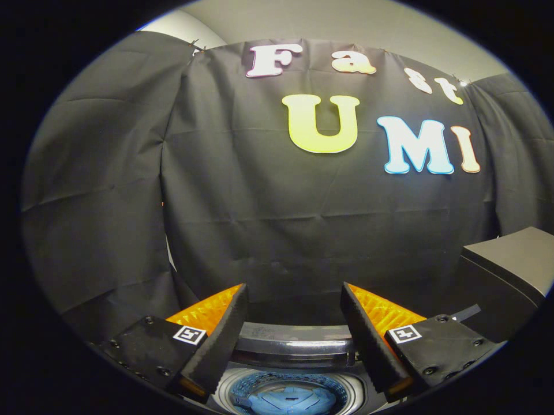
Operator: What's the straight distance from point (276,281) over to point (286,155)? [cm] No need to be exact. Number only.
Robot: 58
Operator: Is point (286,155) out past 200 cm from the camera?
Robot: no
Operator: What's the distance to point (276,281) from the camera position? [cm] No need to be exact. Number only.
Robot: 72
